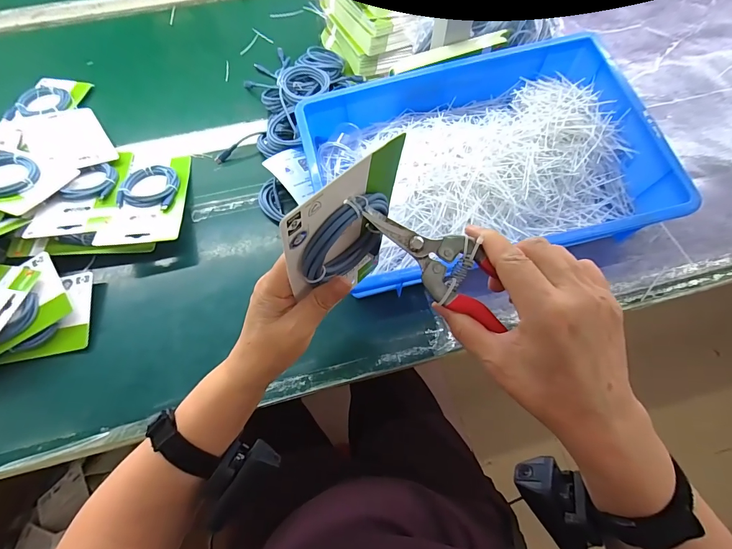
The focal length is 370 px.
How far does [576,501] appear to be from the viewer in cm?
25.1

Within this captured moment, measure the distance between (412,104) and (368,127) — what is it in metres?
0.07

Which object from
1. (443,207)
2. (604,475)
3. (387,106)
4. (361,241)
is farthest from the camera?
(387,106)

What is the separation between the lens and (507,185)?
45.7cm

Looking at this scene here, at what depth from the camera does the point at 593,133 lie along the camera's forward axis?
49.1cm

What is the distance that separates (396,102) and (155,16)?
0.62 m

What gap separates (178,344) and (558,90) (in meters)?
0.61

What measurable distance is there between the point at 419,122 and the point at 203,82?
421 millimetres

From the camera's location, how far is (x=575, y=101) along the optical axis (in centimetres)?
50.1

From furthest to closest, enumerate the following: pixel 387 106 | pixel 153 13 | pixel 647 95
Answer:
pixel 153 13
pixel 647 95
pixel 387 106

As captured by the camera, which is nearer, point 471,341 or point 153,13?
point 471,341

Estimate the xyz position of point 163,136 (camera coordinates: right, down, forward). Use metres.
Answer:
(-0.339, -0.231, 0.613)

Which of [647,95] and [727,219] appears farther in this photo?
[647,95]

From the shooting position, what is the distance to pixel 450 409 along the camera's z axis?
1.14m

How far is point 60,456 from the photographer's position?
0.39m

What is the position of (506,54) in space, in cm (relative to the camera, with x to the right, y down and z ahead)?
(19.8, -31.0, 51.7)

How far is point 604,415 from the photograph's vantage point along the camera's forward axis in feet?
0.67

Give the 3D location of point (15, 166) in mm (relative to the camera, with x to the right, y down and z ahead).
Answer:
(-484, -150, 507)

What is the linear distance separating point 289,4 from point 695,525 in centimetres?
97.8

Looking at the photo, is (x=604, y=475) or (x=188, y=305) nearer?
(x=604, y=475)

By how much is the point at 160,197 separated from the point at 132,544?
408 millimetres

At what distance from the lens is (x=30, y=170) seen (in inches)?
19.80

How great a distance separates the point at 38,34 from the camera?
75.1cm
